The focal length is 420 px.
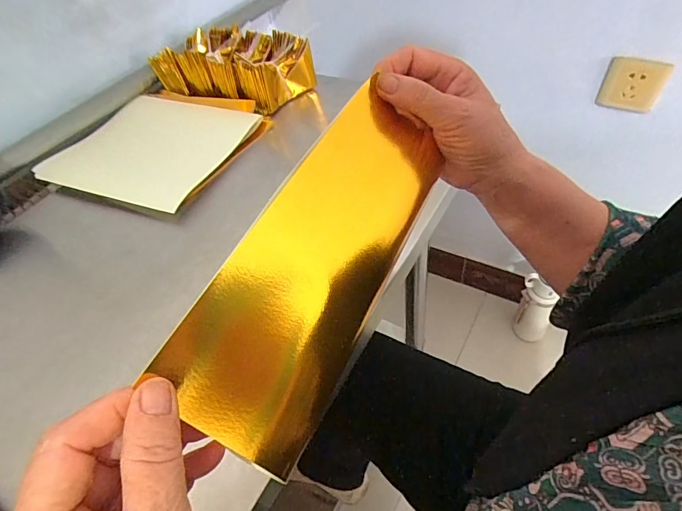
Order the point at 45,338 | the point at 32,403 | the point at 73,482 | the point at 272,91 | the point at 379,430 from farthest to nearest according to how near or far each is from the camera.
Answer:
1. the point at 272,91
2. the point at 379,430
3. the point at 45,338
4. the point at 32,403
5. the point at 73,482

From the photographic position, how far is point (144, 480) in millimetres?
152

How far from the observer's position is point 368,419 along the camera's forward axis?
1.726 ft

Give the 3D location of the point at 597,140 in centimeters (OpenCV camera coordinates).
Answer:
(48.2, -21.6, 78.2)

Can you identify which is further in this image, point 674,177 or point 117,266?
point 674,177

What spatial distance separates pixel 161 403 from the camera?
0.555 feet

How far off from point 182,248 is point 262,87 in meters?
0.285

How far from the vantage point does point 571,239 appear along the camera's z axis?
34.0 centimetres

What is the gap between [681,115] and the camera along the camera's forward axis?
69.0cm

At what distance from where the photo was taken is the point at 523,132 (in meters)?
0.815

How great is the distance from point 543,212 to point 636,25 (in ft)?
1.617

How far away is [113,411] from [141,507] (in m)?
0.038

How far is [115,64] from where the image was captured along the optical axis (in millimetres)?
710

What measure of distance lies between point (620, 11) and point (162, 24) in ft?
2.412

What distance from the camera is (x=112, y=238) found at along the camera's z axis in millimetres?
509

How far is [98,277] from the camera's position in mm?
463

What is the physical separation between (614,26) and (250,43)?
1.813 ft

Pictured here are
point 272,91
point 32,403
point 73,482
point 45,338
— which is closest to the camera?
point 73,482

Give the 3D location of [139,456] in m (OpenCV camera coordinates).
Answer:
(-0.075, 0.075, 0.155)

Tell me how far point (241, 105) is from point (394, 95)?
0.401m

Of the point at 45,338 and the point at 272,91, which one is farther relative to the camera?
the point at 272,91

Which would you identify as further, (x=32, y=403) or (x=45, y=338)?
(x=45, y=338)

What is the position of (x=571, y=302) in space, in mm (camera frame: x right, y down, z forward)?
(206, 42, 374)
